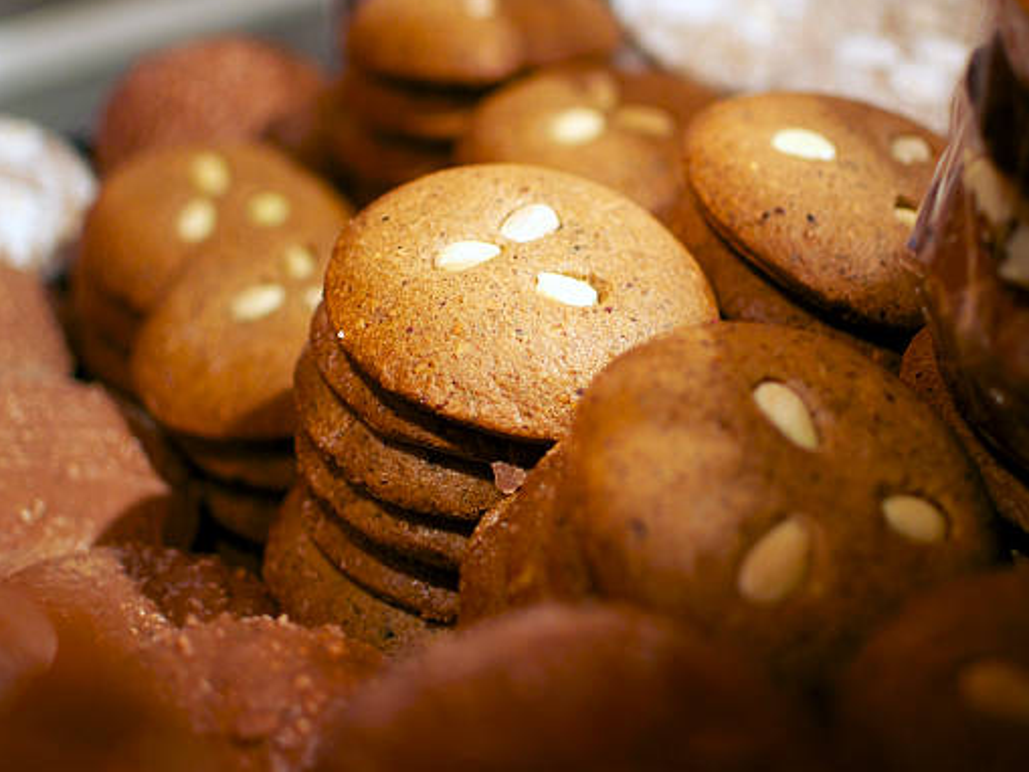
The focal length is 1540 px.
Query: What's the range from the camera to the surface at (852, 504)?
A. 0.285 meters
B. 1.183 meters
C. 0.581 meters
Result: A.
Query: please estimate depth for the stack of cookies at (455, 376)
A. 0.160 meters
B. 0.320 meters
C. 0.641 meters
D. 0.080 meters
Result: B.
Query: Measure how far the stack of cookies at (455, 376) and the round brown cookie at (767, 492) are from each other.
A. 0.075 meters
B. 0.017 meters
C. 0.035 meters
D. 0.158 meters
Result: A.
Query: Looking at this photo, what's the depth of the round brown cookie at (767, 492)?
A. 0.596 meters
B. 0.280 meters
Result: B.
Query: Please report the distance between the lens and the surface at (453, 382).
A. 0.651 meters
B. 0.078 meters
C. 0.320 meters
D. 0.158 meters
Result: C.
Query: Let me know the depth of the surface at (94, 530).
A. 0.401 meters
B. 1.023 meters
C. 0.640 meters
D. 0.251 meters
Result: A.
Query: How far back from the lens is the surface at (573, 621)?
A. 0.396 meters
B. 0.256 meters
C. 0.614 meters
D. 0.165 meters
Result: B.
